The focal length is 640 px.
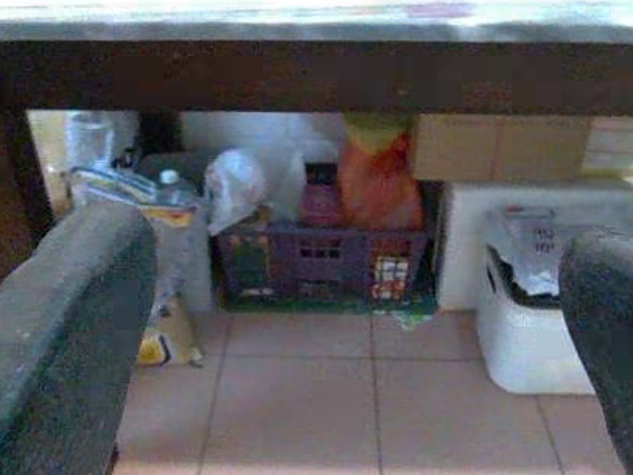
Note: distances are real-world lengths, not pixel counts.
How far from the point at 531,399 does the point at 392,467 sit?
0.275 m

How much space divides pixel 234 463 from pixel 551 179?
0.714 meters

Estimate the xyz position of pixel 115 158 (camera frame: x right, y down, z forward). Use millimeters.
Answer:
(-360, -143, 1125)

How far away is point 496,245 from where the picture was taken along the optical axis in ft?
3.342

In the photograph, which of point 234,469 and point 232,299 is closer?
point 234,469

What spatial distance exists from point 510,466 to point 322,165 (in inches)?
25.55

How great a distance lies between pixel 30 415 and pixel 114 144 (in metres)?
1.106

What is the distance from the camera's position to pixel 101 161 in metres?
1.109

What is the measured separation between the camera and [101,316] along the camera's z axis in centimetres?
7.8

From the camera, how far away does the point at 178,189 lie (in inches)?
40.14

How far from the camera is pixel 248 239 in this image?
3.904ft

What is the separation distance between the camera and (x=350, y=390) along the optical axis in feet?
3.601

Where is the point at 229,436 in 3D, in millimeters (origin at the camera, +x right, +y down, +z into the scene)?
(-140, 319, 1028)

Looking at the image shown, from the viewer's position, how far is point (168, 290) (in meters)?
1.089

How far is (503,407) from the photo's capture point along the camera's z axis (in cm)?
106.5

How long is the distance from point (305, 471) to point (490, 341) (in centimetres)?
37.8

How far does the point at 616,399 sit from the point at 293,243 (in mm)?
1109

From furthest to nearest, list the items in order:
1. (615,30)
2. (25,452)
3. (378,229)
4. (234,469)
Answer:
1. (378,229)
2. (234,469)
3. (615,30)
4. (25,452)

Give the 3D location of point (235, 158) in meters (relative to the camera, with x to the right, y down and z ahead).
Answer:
(-0.150, -0.148, 1.170)

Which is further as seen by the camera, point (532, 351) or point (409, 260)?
point (409, 260)

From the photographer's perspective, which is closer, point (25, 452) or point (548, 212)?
point (25, 452)

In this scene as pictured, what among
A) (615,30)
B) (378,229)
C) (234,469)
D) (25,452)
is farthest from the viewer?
(378,229)

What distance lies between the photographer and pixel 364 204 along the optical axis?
116.7cm
